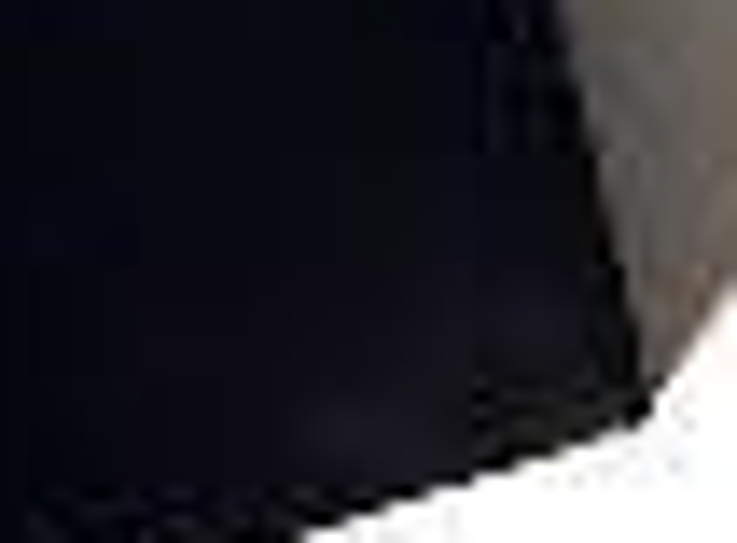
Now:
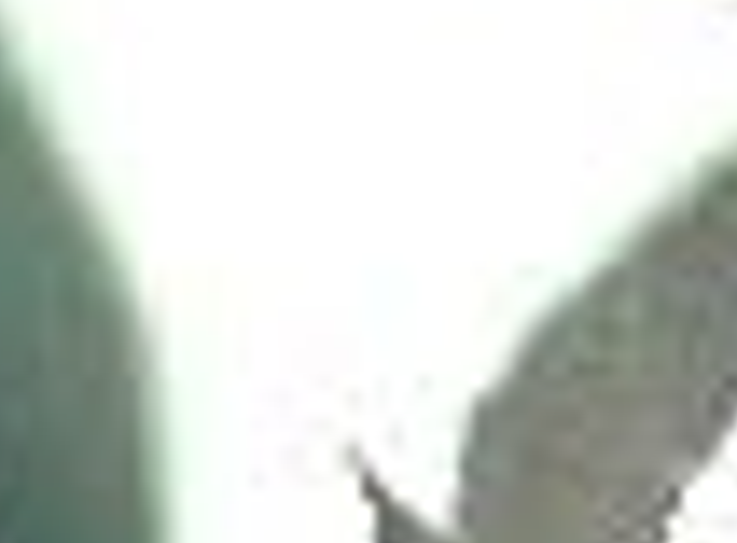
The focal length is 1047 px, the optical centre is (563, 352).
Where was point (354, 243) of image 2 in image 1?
out of view
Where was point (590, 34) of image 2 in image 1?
out of view
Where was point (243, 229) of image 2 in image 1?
out of view
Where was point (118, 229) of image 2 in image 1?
out of view
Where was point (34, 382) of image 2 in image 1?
out of view
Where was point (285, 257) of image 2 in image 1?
out of view
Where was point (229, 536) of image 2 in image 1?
out of view
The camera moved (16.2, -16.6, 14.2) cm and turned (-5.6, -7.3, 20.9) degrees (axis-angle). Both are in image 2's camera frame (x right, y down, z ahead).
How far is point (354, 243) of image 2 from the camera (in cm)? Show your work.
In image 1: out of view, so can't triangulate
Depth by eye: about 13.2 cm
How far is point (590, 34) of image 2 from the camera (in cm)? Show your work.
In image 1: out of view, so can't triangulate
Depth by eye: about 10.5 cm
